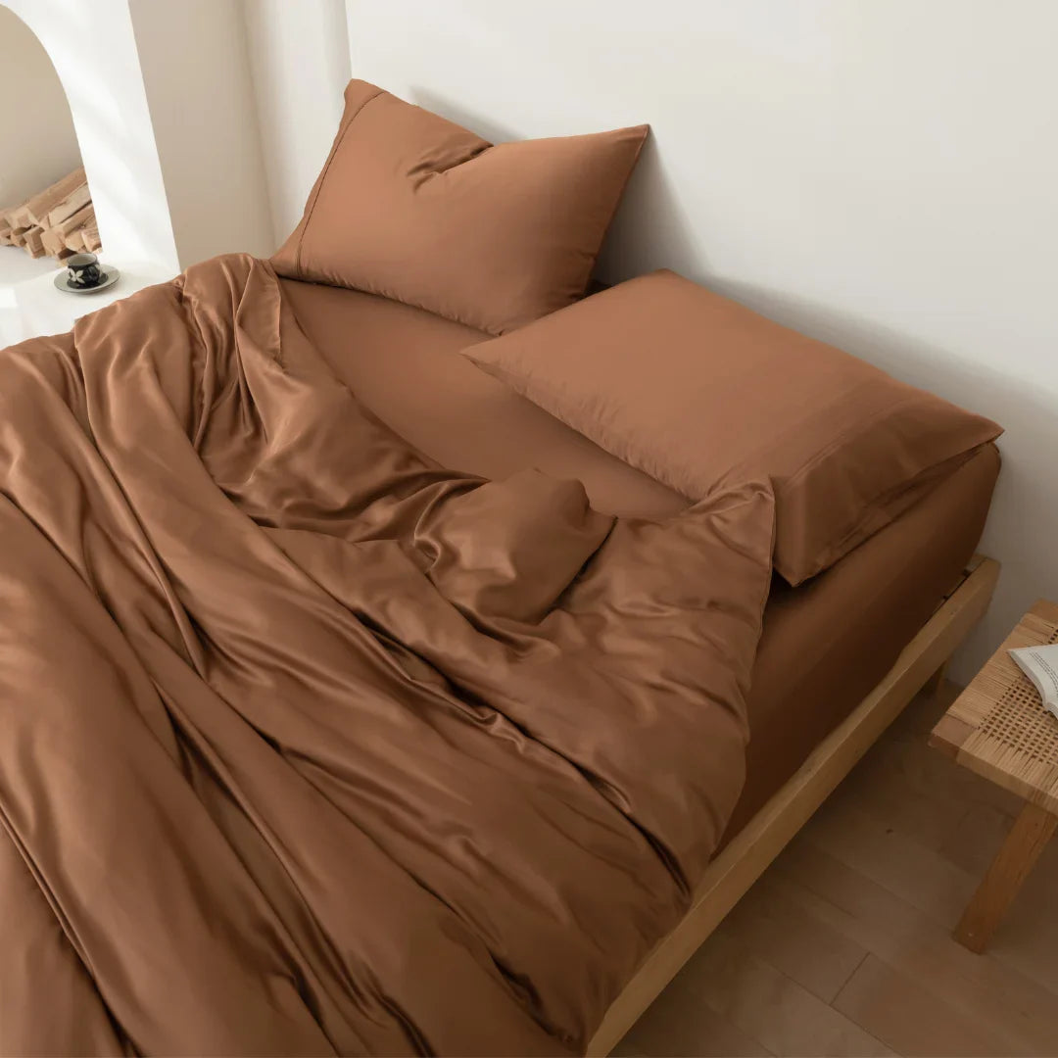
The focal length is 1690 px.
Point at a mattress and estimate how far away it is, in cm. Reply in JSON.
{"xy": [520, 434], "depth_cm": 256.0}
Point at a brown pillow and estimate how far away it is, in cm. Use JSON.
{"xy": [739, 410], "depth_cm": 240.6}
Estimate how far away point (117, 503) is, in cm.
231.0
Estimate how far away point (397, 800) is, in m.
2.02
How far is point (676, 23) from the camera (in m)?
2.65
